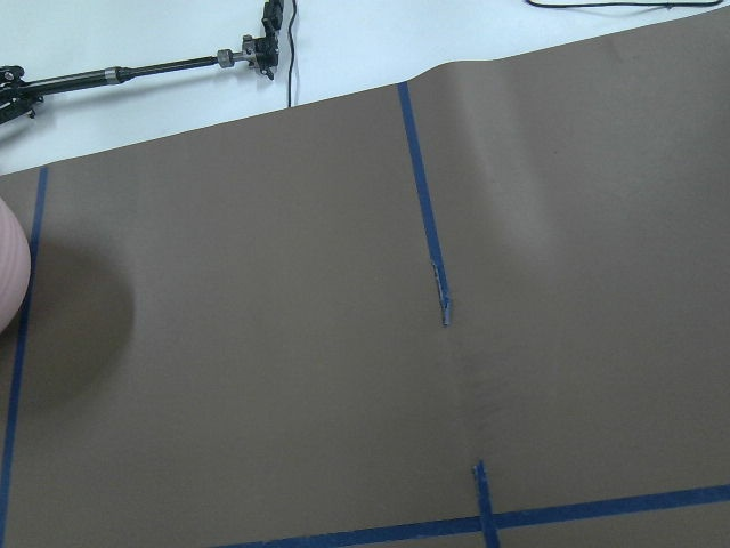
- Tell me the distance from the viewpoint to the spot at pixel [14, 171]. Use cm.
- 55.6 centimetres
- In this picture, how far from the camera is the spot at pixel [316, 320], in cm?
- 45.3 centimetres
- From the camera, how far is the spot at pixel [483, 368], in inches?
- 16.2 inches
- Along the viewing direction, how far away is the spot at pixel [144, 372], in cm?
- 46.9 centimetres
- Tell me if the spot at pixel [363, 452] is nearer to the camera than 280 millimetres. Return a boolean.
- False
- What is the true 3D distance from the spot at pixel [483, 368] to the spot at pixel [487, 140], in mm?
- 204 millimetres
